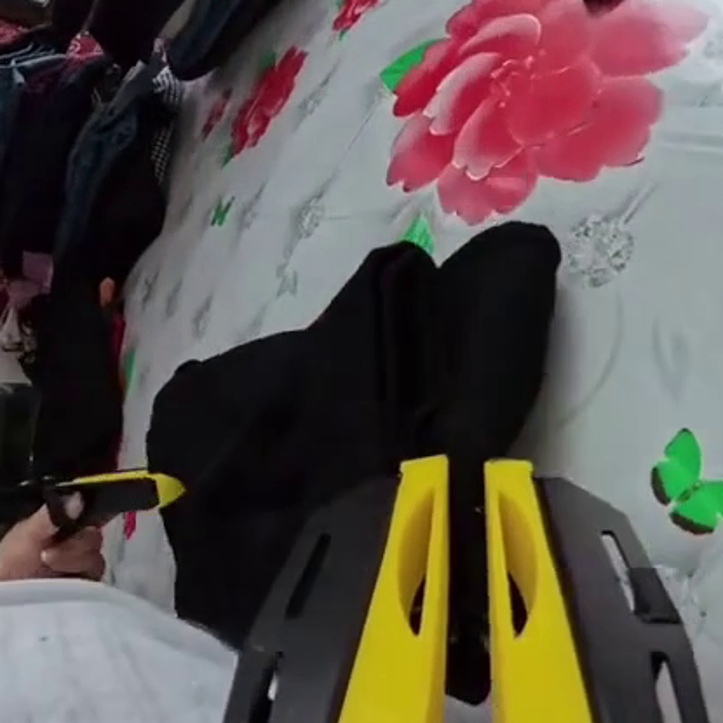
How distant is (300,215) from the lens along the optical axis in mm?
443

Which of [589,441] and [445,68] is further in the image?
[445,68]

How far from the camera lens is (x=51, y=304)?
922mm

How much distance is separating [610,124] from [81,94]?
0.912 meters

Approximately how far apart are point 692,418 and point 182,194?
2.667 feet

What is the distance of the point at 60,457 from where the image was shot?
809mm

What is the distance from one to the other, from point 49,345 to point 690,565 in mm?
1029

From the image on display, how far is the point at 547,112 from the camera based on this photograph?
0.255 meters

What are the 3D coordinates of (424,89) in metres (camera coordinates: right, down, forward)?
(0.040, -0.208, 0.349)

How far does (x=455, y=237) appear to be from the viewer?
0.287 metres

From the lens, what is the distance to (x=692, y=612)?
138 mm

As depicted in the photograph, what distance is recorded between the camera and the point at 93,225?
35.64 inches

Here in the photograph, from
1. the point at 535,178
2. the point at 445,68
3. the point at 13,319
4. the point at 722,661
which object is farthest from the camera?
the point at 13,319

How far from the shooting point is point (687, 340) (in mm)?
171

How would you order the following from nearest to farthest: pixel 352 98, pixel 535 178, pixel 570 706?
pixel 570 706
pixel 535 178
pixel 352 98

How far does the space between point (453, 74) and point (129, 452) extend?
691 millimetres

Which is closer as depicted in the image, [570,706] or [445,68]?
[570,706]

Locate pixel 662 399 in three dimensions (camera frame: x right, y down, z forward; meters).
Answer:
(0.121, 0.011, 0.173)

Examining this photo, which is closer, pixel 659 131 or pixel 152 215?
pixel 659 131

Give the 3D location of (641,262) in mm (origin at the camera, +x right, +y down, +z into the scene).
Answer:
(121, -49, 195)

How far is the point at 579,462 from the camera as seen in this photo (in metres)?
0.195

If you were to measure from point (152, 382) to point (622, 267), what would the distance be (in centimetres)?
64.9

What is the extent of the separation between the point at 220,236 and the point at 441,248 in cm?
38.1
